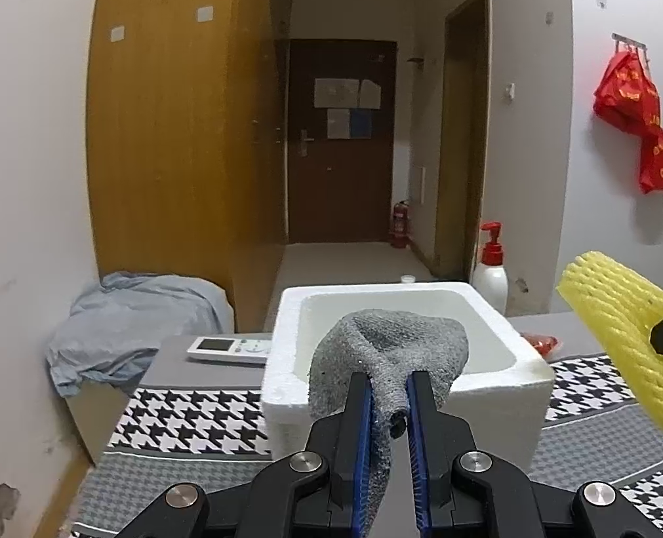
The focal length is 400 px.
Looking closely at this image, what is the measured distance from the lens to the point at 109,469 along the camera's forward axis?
1.102 feet

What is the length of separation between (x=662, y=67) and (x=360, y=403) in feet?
6.525

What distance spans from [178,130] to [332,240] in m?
2.862

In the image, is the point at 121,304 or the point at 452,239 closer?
the point at 121,304

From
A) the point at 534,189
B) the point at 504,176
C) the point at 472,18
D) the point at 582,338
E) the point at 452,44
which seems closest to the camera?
the point at 582,338

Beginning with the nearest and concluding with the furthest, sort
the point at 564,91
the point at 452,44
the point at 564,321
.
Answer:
the point at 564,321 < the point at 564,91 < the point at 452,44

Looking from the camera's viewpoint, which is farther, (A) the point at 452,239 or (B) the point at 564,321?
(A) the point at 452,239

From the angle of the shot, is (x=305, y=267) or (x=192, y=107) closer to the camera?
(x=192, y=107)

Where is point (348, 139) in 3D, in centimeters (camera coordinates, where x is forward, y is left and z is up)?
(380.9, -14.5, 126.7)

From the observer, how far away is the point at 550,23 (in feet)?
4.211

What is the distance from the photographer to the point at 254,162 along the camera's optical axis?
204.2 centimetres

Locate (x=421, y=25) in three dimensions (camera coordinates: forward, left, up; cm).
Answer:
(318.5, -76.0, 227.2)

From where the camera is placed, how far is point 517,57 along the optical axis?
1.600 metres

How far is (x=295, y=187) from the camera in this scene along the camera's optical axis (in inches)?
155.23

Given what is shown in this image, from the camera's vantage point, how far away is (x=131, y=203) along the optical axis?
55.34 inches

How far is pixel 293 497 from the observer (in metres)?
0.071

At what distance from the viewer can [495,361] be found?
26.8 centimetres

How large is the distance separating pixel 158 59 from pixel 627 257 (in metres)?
2.076

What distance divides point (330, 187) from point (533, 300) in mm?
2675

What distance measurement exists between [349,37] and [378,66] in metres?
0.425

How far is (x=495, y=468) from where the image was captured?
7.1 centimetres

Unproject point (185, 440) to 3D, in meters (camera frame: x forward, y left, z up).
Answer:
(0.392, 0.164, -0.182)

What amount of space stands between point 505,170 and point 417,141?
5.947ft
